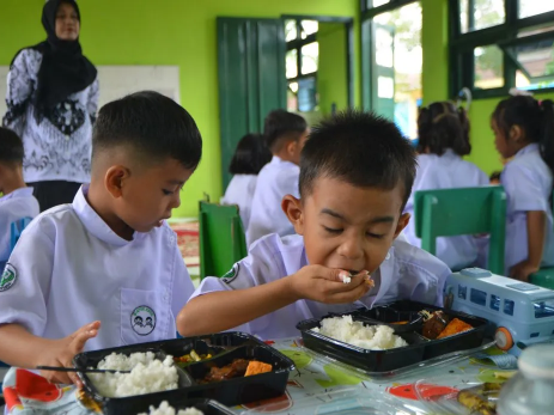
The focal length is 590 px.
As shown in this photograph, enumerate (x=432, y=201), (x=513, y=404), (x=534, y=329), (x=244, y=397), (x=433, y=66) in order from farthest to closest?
(x=433, y=66), (x=432, y=201), (x=534, y=329), (x=244, y=397), (x=513, y=404)

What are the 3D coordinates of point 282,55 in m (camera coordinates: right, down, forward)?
(0.08, -2.03, 7.87)

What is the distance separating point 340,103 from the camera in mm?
8467

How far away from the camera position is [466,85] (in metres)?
6.29

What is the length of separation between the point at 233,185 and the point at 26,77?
1.61 m

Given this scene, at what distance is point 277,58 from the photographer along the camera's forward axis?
25.7ft

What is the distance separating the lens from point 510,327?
0.99 meters

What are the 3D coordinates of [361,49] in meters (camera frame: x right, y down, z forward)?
(1.18, -2.19, 8.25)

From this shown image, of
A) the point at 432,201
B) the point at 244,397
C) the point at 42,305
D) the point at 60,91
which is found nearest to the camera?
the point at 244,397

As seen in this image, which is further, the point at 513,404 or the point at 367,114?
the point at 367,114

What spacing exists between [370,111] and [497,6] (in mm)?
5225

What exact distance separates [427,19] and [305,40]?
304 centimetres

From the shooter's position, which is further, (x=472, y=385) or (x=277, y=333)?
(x=277, y=333)

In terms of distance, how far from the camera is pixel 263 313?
1.09m

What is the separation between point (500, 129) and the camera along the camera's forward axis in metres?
2.96

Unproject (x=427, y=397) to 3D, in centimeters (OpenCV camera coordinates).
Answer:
(20, 25, 77)

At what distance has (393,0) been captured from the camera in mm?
7406

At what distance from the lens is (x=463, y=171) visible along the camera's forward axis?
312 cm

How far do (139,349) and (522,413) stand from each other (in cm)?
52

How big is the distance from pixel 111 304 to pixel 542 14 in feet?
16.7

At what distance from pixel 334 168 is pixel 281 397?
0.49m

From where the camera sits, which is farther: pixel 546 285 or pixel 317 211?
pixel 546 285

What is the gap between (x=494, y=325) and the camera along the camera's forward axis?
1.03 metres
